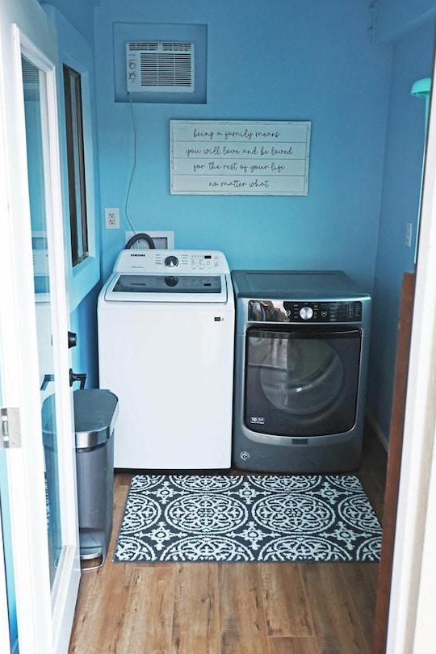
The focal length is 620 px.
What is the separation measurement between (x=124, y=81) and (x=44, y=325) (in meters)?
1.94

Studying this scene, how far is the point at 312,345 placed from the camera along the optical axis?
2.89m

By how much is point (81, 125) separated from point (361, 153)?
1.48 metres

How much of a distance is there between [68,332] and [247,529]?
1195mm

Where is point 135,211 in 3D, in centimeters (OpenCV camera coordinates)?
(-45, -62, 337)

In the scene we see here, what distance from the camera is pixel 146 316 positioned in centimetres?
277

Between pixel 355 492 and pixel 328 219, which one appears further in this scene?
pixel 328 219

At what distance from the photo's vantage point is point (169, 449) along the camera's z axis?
294 cm

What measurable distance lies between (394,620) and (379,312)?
2.21 metres

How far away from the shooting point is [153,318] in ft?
9.10

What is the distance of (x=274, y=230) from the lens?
3.42m

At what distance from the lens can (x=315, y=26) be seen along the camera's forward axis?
3.17m

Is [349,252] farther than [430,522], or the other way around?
[349,252]

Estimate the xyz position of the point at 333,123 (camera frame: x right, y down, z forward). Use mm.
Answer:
(610, -1080, 3292)

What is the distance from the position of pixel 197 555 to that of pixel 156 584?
8.6 inches

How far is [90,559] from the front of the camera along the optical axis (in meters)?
2.36

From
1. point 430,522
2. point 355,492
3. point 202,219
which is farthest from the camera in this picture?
point 202,219

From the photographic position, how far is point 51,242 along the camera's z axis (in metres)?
1.80

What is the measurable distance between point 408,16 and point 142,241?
167cm

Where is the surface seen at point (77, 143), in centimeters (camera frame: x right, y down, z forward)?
(-68, -89, 300)

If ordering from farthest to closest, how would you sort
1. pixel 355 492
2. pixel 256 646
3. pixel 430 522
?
pixel 355 492
pixel 256 646
pixel 430 522

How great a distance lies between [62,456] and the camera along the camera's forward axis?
194 centimetres
